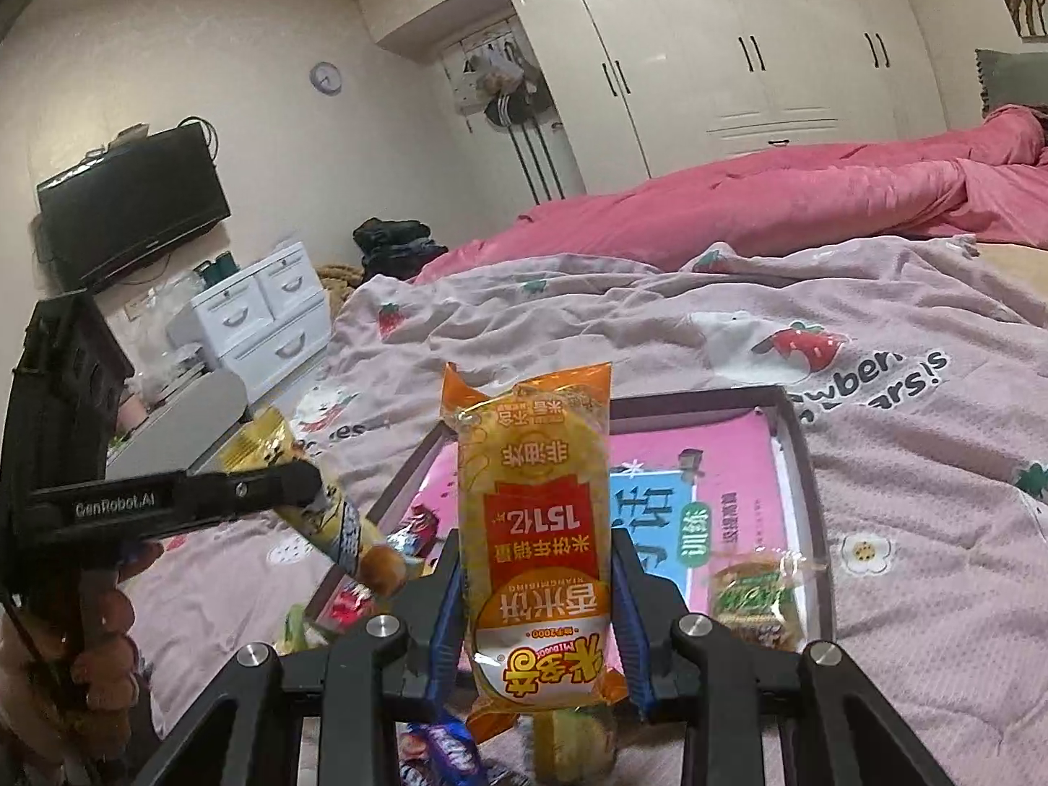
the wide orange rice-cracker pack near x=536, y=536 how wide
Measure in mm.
35

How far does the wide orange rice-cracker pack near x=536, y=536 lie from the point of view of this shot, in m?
0.098

